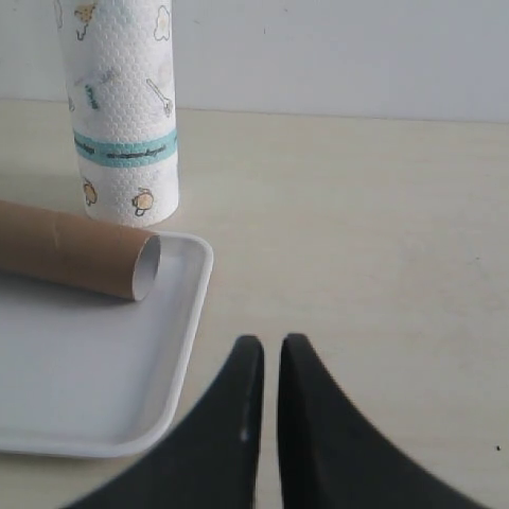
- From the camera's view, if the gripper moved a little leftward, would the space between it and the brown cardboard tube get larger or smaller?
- smaller
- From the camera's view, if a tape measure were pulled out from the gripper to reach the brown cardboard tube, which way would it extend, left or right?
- left
